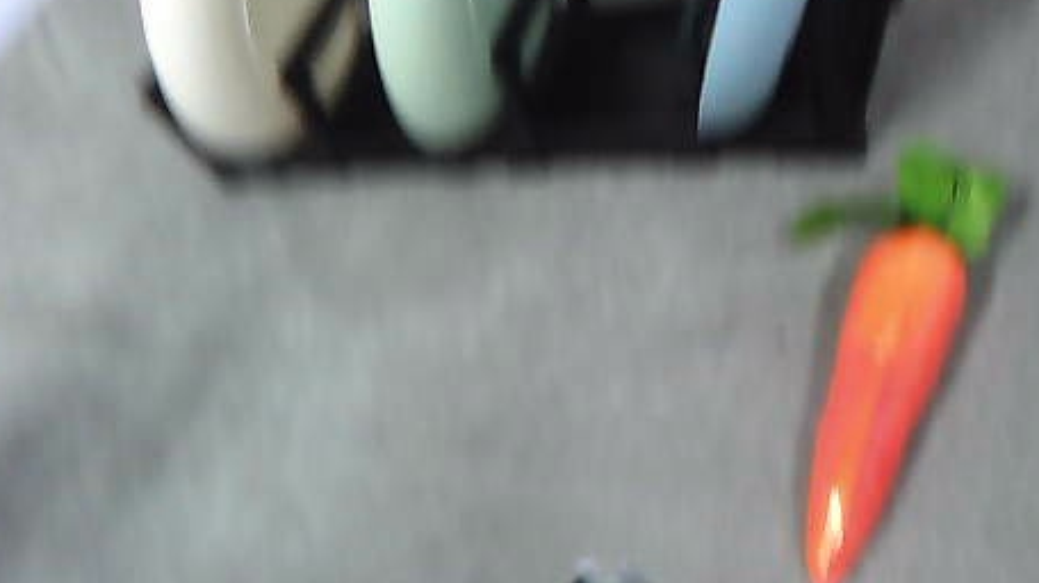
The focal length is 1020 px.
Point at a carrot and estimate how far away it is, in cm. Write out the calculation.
Location: (905, 299)
Opposite edges: (811, 575), (956, 162)
Size in the image = sqrt((956 - 811)^2 + (575 - 162)^2) = 438 px
True size: about 16.9 cm
Depth = focal length * true size / size in the image = 1020 * 16.9 / 438 = 39.4 cm
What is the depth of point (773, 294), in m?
0.442
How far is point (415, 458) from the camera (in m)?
0.466
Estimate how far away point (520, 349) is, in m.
0.477
